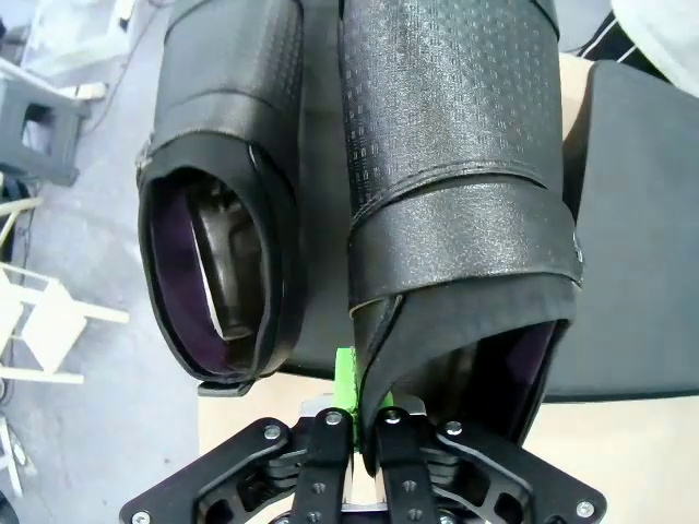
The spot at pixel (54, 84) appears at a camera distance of 1.24 metres.
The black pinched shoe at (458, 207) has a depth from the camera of 0.09 metres.
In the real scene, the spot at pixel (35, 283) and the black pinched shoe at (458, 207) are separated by 1.75 metres, point to point.
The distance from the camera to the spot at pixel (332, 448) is 0.09 metres.
